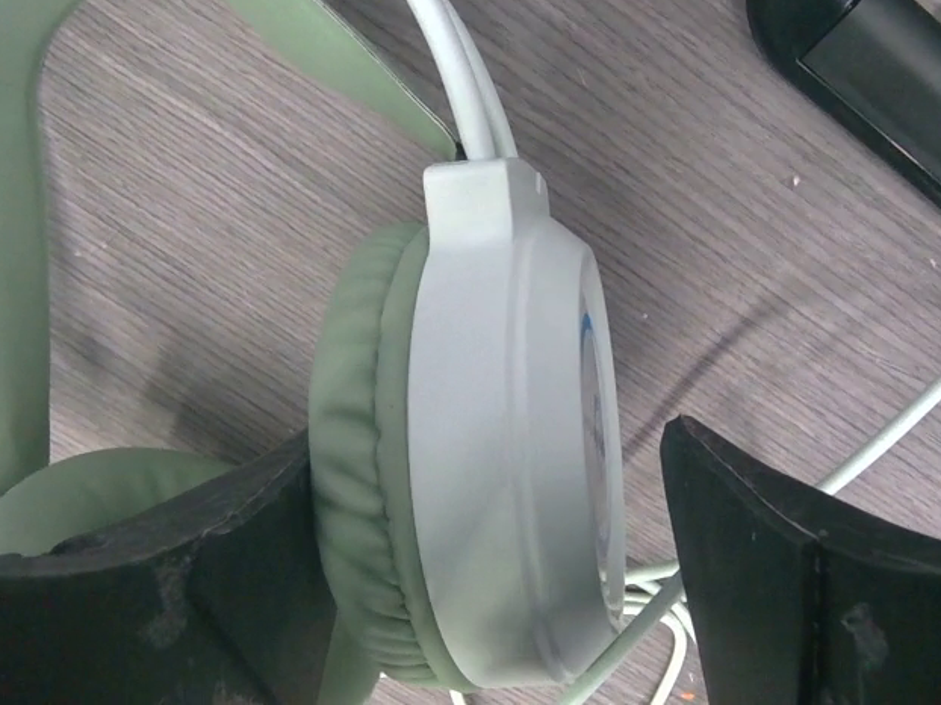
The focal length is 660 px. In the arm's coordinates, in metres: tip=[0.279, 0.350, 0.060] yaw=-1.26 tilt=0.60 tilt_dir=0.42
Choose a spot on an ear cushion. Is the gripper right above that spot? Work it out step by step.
Ear cushion: at (365, 524)
Where the gripper would land: (511, 429)
Error right in the picture ≈ -0.020 m
Error up in the picture ≈ 0.000 m
Picture right, in the arm's axes = (cos(yaw), sin(yaw)) = (cos(-1.26), sin(-1.26)) = (0.306, -0.952)
Picture up, in the arm's axes = (-sin(yaw), cos(yaw)) = (0.952, 0.306)
Move = error right · picture right + error up · picture up = -0.020 · (0.306, -0.952) + 0.000 · (0.952, 0.306) = (-0.006, 0.019) m
Goal = tip + move = (0.279, 0.350) + (-0.006, 0.019) = (0.273, 0.369) m
Length of the move = √((-0.006)² + 0.019²) = 0.01992 m
Lined up (within 0.02 m)? 0.01992 < 0.02, so yes
